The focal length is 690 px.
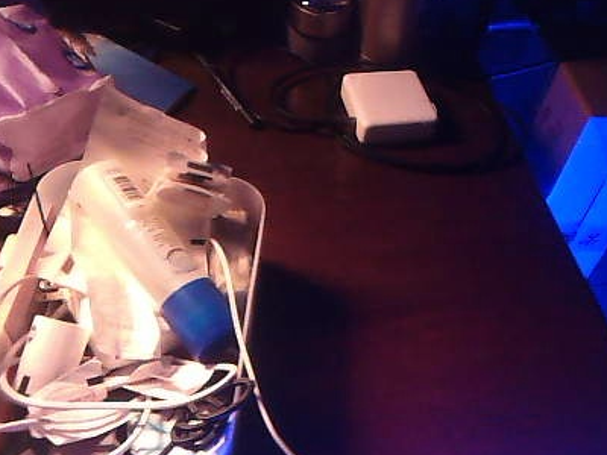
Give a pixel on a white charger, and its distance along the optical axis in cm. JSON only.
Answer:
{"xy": [389, 106], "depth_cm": 66.1}

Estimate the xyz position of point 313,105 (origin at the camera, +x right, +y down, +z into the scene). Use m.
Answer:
(0.010, -0.122, 0.695)

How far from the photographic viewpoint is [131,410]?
40.2 centimetres

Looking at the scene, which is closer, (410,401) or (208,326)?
(208,326)

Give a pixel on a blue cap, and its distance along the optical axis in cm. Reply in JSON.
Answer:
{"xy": [194, 313], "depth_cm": 43.8}

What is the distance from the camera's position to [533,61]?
30.98 inches

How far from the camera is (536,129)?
772mm

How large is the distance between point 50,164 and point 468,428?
378mm

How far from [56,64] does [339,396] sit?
1.123ft

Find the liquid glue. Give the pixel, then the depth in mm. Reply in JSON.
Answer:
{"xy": [132, 246], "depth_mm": 457}

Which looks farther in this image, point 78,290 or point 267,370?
point 267,370

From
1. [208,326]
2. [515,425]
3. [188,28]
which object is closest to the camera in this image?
[208,326]

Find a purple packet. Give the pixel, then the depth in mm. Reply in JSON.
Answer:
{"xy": [2, 79], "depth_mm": 547}

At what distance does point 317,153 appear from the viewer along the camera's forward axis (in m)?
0.652

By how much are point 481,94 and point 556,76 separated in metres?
0.086

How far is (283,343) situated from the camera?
1.691 feet

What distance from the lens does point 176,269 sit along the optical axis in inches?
17.71

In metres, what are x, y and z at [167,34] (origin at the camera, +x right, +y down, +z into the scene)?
(-0.138, -0.199, 0.734)

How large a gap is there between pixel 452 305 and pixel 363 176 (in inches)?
6.14

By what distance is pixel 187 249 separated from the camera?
18.42 inches

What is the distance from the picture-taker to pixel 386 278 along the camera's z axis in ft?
1.843

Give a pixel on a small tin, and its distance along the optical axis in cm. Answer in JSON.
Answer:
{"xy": [323, 17], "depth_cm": 70.1}
